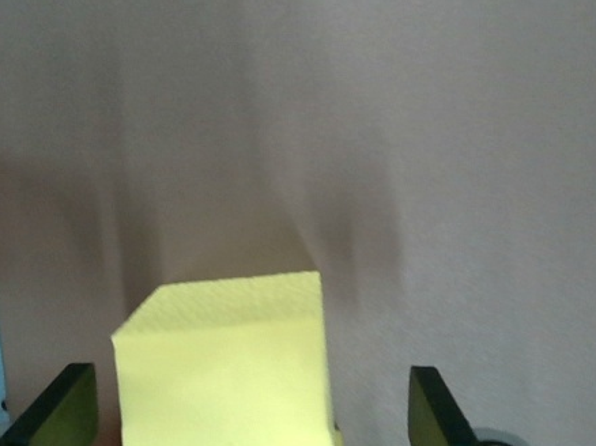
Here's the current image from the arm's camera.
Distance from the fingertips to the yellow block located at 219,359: four centimetres.
